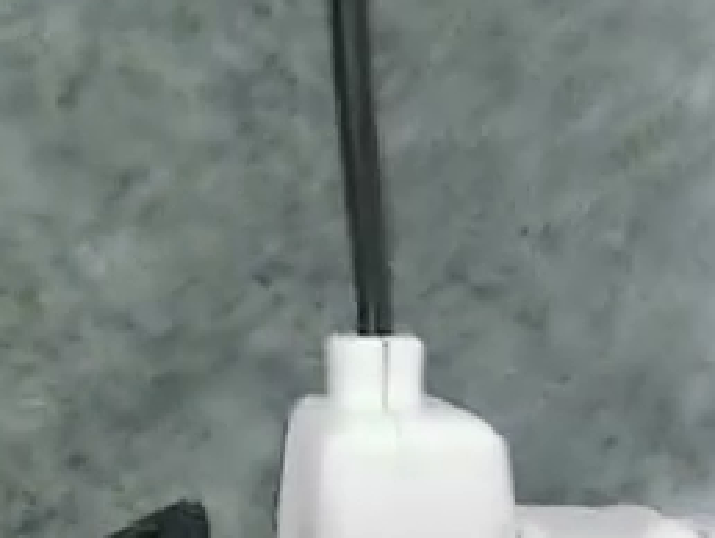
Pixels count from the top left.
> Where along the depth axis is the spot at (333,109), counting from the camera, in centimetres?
approx. 15.4 centimetres
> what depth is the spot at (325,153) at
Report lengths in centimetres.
approx. 15.3 centimetres
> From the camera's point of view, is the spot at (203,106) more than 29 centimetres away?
no
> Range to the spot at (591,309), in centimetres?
approx. 17.0 centimetres
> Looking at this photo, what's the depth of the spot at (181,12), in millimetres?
approx. 149 millimetres
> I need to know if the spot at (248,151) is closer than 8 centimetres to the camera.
no
